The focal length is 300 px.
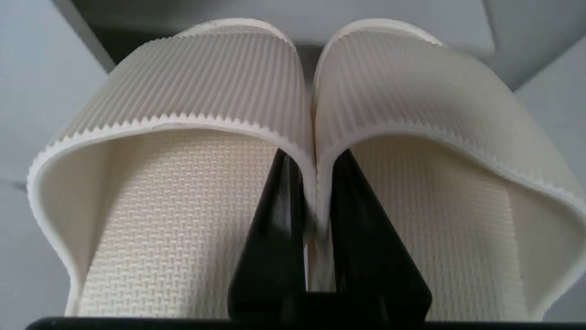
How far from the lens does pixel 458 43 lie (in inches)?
8.79

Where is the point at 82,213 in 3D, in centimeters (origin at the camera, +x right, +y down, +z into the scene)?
(-8.5, 2.0, 12.2)

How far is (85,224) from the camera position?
12.2 cm

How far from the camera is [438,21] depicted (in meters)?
0.222

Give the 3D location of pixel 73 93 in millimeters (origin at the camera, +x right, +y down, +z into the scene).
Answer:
(-143, -47, 195)

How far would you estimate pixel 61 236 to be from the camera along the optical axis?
0.358 ft

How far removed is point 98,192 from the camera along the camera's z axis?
0.130 meters

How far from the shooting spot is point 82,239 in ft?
0.394

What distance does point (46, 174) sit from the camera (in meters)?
0.098

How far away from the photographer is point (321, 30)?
0.715ft

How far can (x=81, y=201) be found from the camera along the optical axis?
4.74 inches
